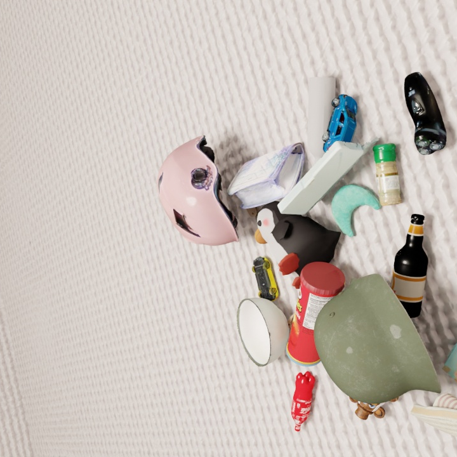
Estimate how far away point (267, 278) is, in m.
1.312
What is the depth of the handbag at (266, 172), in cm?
123.6
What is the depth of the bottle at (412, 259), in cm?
103.0
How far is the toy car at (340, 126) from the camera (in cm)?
109.4
